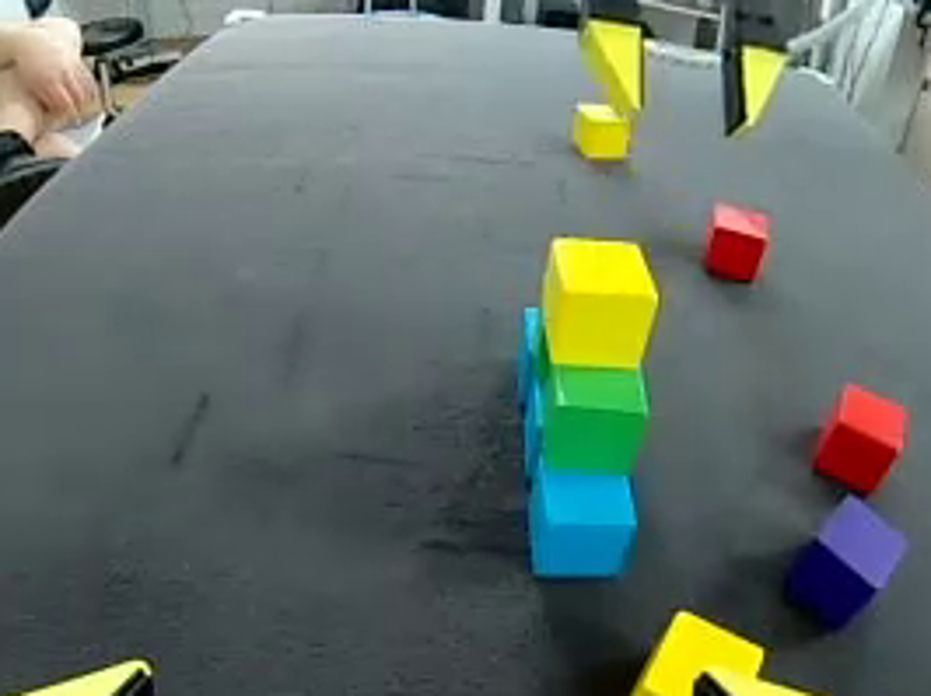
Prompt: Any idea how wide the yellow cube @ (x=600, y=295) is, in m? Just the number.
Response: 0.035

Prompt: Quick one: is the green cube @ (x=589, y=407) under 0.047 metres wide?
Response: Yes.

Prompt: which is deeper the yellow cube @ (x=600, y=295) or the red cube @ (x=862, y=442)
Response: red cube

